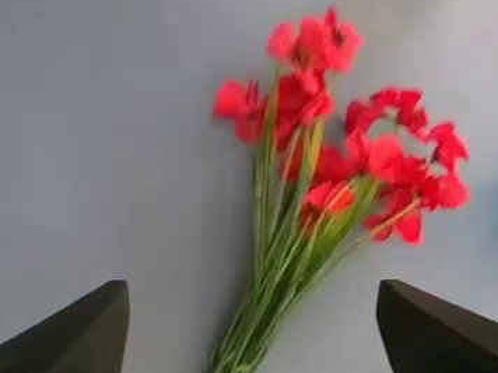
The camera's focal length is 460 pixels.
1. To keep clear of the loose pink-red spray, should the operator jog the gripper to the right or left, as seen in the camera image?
left
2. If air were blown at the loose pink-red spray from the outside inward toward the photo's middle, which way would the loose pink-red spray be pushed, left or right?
left
